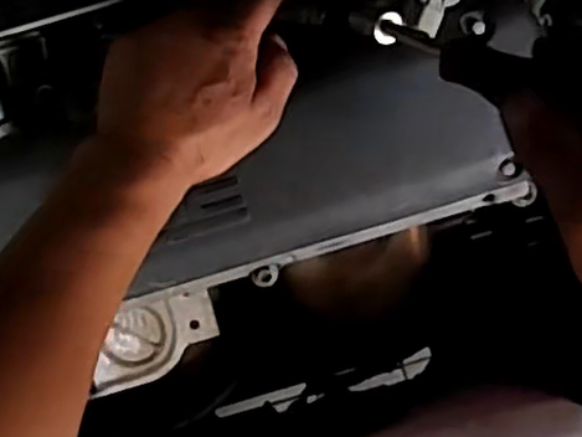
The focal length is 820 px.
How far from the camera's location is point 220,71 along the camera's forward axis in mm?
449

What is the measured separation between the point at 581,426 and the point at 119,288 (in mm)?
325

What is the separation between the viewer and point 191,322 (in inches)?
24.62

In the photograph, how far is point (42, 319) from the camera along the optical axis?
339 millimetres

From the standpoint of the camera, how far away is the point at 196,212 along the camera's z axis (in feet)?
1.647

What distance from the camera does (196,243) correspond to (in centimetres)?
50.8

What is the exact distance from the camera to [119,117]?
452mm

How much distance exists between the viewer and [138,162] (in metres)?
0.414

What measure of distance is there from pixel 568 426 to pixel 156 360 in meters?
0.291

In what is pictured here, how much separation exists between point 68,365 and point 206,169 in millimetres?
150

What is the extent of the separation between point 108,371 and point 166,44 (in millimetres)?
279

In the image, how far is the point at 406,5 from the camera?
49.3 cm

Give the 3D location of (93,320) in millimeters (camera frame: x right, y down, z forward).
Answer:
(-88, 45, 362)

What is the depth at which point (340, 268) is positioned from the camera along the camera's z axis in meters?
0.698

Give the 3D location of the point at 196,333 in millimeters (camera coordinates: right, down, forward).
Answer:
(-73, 87, 628)

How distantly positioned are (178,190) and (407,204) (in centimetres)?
15.9

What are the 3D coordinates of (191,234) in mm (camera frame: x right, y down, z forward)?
(-62, 9, 505)

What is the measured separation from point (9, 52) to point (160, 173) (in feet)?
0.622

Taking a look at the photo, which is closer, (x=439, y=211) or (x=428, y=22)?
(x=428, y=22)
